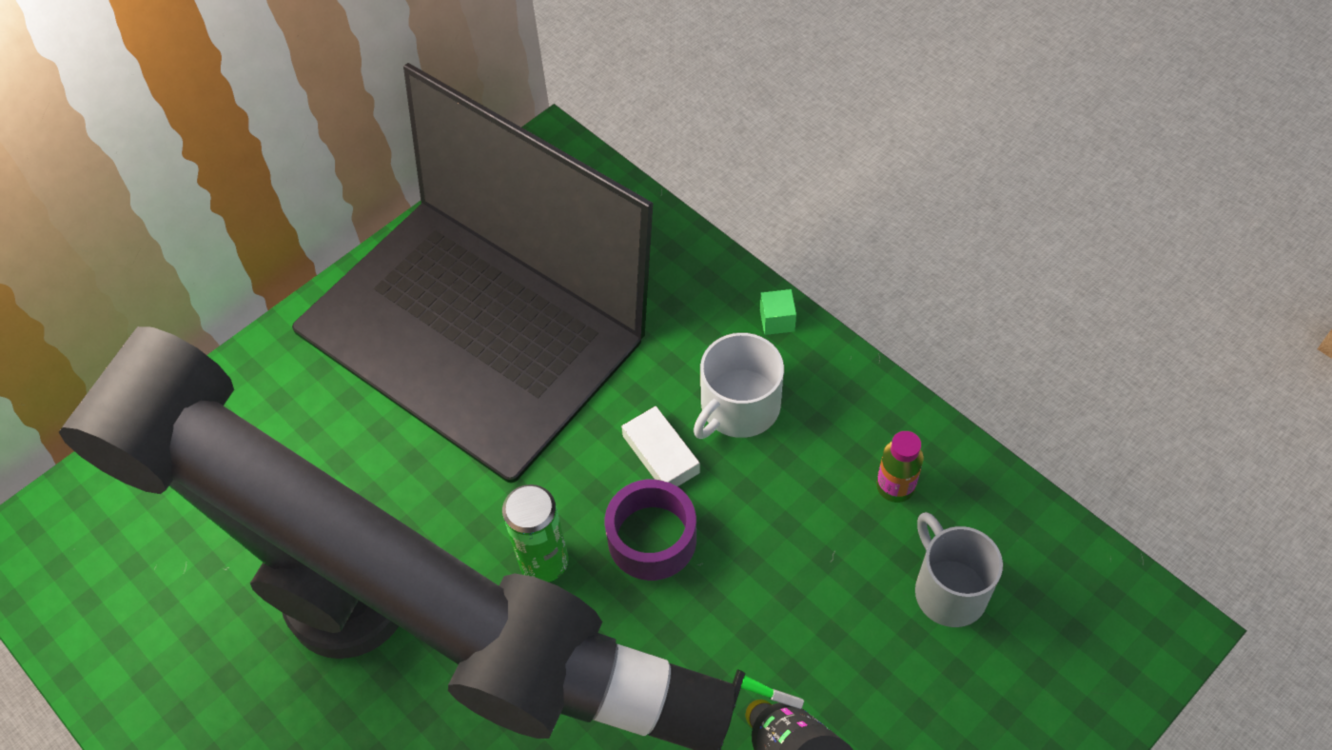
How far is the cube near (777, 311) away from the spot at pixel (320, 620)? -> Measured point to point, the cube near (777, 311) and the spot at pixel (320, 620) are 2.0 ft apart.
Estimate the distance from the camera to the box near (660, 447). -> From the lens, the box near (660, 447) is about 4.7 ft away.
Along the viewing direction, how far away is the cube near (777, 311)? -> The distance between the lens and the cube near (777, 311) is 4.9 ft.
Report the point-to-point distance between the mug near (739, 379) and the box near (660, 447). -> A straight line from the mug near (739, 379) to the box near (660, 447) would be 0.4 ft long.
